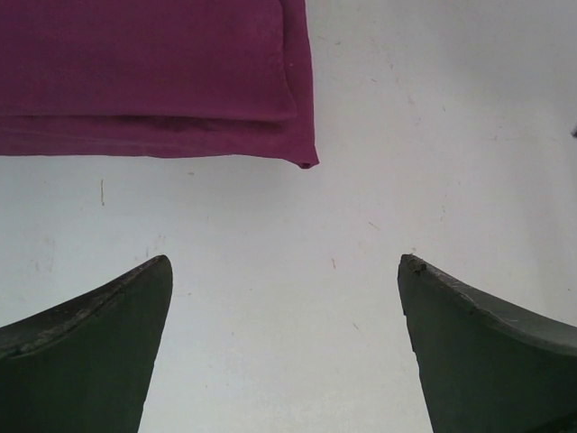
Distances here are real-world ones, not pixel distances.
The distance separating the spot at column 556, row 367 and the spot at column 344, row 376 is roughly 36.5 cm.
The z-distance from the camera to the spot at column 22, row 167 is 33.9 cm.
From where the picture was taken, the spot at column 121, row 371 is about 10.4 cm away.
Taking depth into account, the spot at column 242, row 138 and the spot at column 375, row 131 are 19.9 cm apart.
